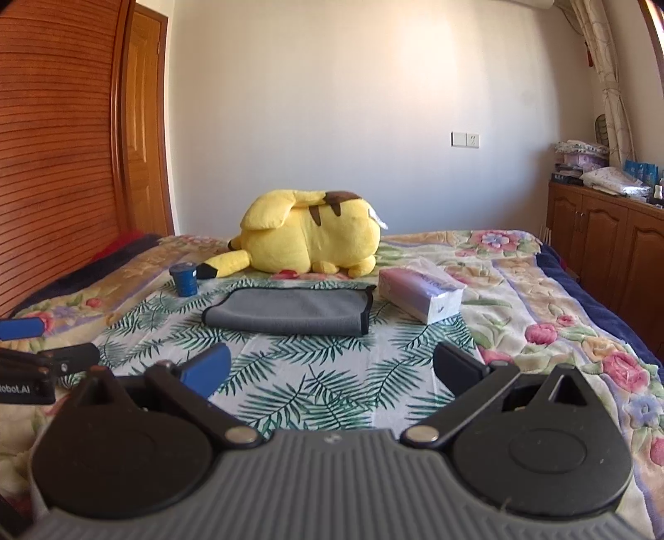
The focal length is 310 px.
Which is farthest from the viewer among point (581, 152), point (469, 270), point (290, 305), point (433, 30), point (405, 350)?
point (433, 30)

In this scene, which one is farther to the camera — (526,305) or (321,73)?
(321,73)

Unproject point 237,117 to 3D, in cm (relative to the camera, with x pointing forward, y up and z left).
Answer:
(166.8, 96.1, 59.9)

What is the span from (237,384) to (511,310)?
54.1cm

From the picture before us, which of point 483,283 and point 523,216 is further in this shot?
point 523,216

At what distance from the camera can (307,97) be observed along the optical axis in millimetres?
1579

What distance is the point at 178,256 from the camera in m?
0.905

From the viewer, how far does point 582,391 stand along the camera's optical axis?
61 mm

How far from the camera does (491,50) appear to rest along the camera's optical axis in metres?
1.290

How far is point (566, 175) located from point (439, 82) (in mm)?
903

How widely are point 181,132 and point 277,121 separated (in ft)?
2.299

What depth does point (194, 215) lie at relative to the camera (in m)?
1.948

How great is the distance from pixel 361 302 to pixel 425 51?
5.334 ft

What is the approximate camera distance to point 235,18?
1.408 metres

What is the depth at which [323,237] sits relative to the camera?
2.579ft

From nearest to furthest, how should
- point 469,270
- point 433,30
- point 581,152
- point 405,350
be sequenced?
point 405,350
point 469,270
point 581,152
point 433,30

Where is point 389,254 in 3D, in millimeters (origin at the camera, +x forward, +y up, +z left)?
(922, 56, -167)

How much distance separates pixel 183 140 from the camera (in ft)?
5.763

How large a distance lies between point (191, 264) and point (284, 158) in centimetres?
126.7

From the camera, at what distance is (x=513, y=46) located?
1.241 m

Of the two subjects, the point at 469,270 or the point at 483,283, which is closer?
the point at 483,283

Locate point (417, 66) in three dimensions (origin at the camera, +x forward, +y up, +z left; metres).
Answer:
(1.423, 1.178, -0.476)

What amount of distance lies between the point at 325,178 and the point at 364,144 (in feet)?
0.990
